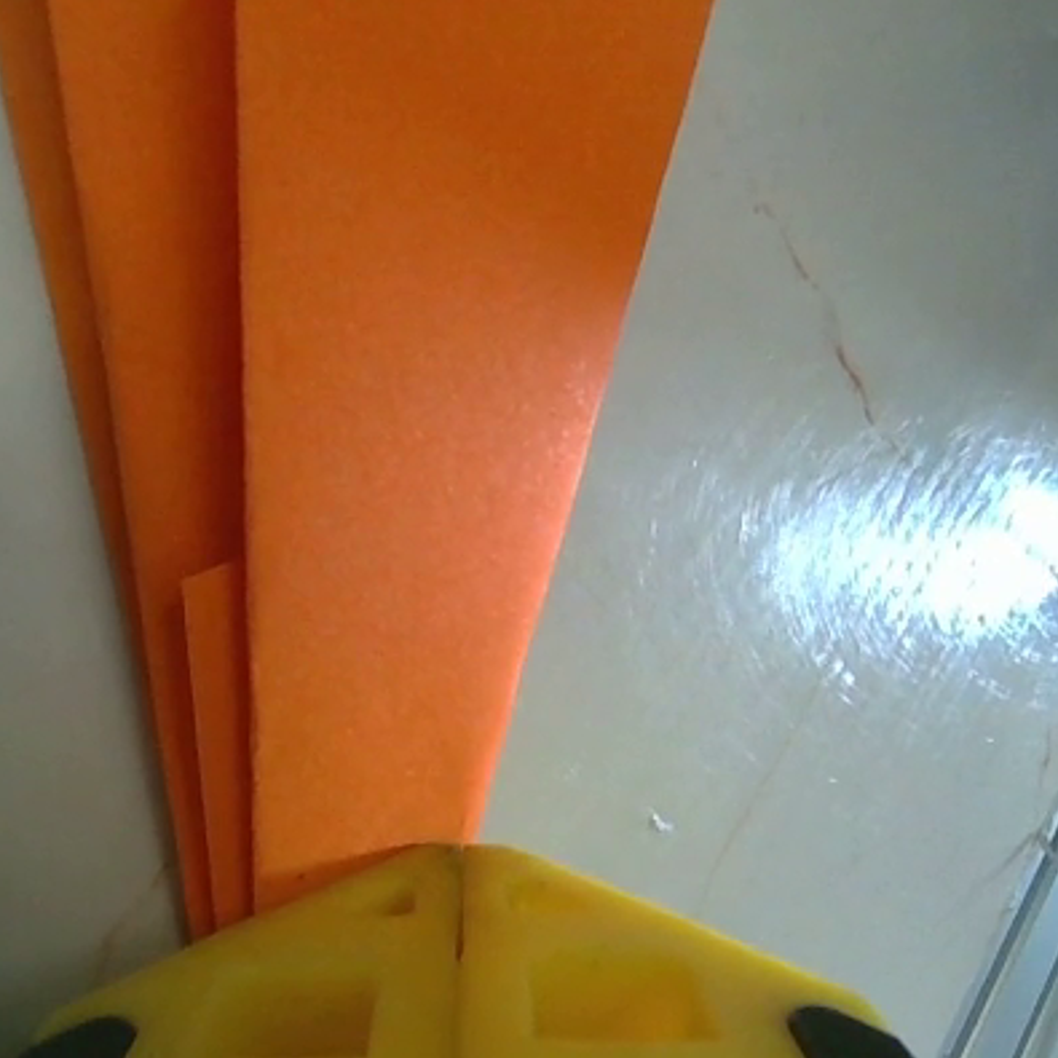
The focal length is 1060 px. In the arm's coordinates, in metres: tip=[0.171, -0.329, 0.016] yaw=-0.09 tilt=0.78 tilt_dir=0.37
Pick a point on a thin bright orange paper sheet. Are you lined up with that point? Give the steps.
Thin bright orange paper sheet: pixel (470, 41)
Spot straight below the gripper: (435, 888)
Gap right in the image ≈ -0.010 m, ignoring height (the point only appears right of the landing spot because of the viewpoint)
Gap up in the image ≈ 0.067 m
Image right, in the arm's axes = (cos(yaw), sin(yaw)) = (cos(-0.09), sin(-0.09)) = (0.996, -0.090)
Image up, in the arm's axes = (-sin(yaw), cos(yaw)) = (0.090, 0.996)
Move = gap right × image right + gap up × image up = -0.010 × (0.996, -0.090) + 0.067 × (0.090, 0.996) = (-0.004, 0.068) m
Target = tip + move = (0.171, -0.329) + (-0.004, 0.068) = (0.167, -0.261) m
Distance to move = √((-0.004)² + 0.068²) = 0.068 m
Lined up (within 0.02 m)? 0.068 ≥ 0.02, so no
